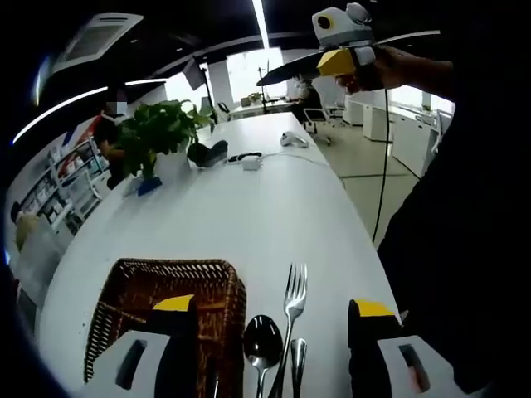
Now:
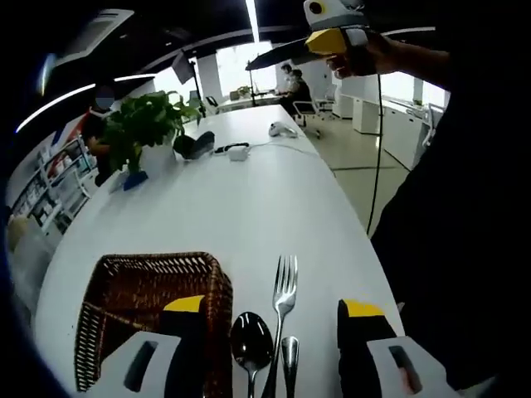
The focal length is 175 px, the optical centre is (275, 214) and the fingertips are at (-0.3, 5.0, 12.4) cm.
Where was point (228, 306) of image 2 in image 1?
[242, 309]
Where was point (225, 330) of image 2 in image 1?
[238, 331]
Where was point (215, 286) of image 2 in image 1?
[231, 291]
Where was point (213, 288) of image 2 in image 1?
[230, 292]
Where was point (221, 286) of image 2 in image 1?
[237, 291]
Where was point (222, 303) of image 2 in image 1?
[238, 306]
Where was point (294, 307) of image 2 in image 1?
[303, 311]
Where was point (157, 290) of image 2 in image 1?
[173, 293]
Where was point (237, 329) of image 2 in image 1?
[250, 330]
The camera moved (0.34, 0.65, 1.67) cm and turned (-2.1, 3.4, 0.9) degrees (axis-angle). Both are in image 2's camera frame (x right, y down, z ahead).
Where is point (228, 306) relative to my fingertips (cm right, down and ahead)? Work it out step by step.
Match in image 1: (242, 309)
Lens distortion: too large to triangulate
Depth ~ 17.3 cm
Right of the camera ~ -5.3 cm
Down from the camera ~ 10.4 cm
From the fingertips = (right, down, depth) - fingertips = (-5.3, 10.4, 17.3) - (-0.3, 5.0, 12.4) = (-5.0, 5.4, 4.9) cm
If I closed now, would that point be between the fingertips? no
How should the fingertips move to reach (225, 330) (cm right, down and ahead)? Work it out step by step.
Match in image 1: (238, 331)
Lens distortion: too large to triangulate
Depth ~ 14.6 cm
Right of the camera ~ -5.2 cm
Down from the camera ~ 11.9 cm
From the fingertips = (right, down, depth) - fingertips = (-5.2, 11.9, 14.6) - (-0.3, 5.0, 12.4) = (-4.9, 6.9, 2.2) cm
If I closed now, would that point be between the fingertips? no
